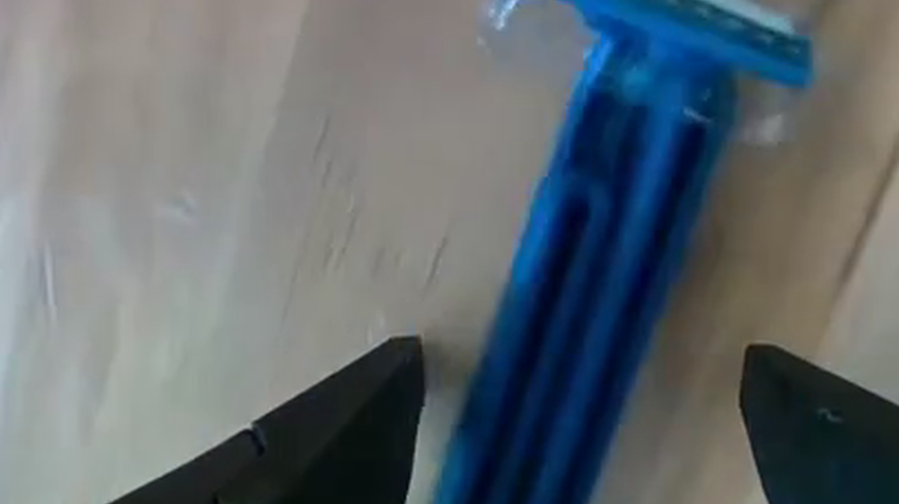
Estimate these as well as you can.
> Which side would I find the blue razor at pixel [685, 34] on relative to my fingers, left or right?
right
